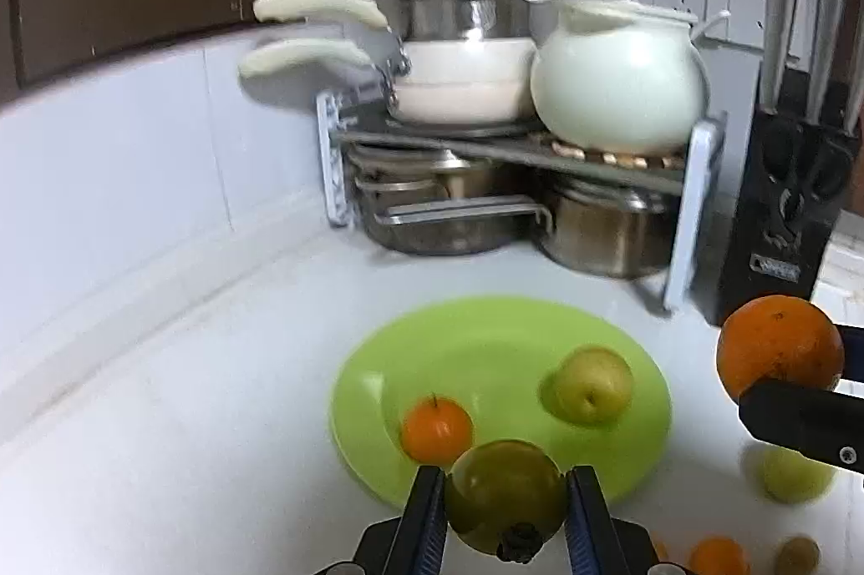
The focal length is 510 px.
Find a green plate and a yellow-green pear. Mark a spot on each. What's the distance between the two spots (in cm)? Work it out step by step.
Green plate: at (486, 341), depth ~ 39.7 cm
Yellow-green pear: at (593, 384), depth ~ 30.3 cm
Difference across the image ~ 7.2 cm
Depth difference = 39.7 - 30.3 = 9.4 cm
Distance = sqrt(difference across the image**2 + depth difference**2) = sqrt(7.2**2 + 9.4**2) = 11.8 cm
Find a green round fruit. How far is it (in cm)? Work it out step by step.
Position in the image: (504, 491)
Edge pixels: (465, 544), (545, 453)
Size in pixels = sqrt((545 - 465)**2 + (544 - 453)**2) = 121 px
Real size ~ 2.7 cm
Depth = focal length * real size / size in pixels = 510 * 2.7 / 121 = 11.4 cm
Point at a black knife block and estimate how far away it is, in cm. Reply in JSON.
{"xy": [794, 200], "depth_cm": 34.0}
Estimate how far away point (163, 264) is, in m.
0.409
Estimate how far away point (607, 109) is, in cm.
36.2
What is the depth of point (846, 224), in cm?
48.2
